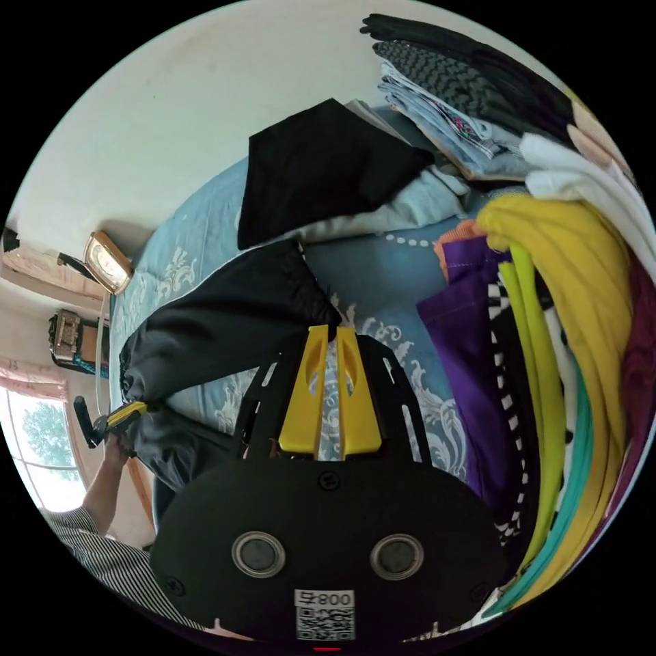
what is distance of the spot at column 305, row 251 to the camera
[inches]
10.1

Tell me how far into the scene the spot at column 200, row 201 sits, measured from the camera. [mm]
425

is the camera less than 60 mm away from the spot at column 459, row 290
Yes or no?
No.

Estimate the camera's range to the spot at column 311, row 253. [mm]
252

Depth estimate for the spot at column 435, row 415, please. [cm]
17.3

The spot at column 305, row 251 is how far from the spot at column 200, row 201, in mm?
494

